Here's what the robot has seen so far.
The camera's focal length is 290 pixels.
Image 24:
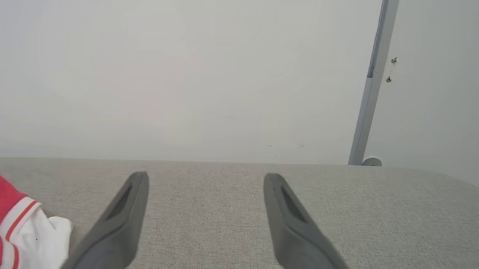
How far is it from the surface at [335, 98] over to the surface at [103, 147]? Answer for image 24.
49 centimetres.
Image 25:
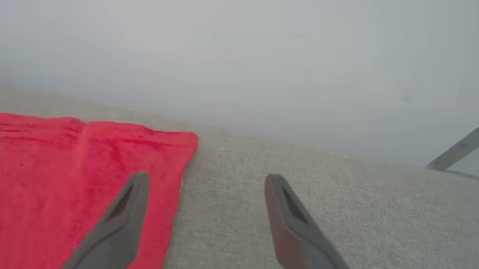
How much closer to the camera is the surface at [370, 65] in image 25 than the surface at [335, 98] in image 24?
26 centimetres.
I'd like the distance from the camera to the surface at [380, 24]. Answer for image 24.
56 centimetres.
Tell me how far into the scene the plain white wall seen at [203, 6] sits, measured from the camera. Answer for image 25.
29 centimetres.
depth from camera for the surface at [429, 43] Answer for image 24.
61 centimetres.
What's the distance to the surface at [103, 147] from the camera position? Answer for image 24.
61 centimetres.
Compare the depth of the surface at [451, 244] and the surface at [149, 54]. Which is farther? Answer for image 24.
The surface at [149, 54].
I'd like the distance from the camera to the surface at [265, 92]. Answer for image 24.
57 centimetres.
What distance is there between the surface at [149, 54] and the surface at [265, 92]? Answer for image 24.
23 centimetres.
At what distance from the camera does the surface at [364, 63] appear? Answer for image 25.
33 centimetres.
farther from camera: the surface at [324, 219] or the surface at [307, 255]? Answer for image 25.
The surface at [324, 219].
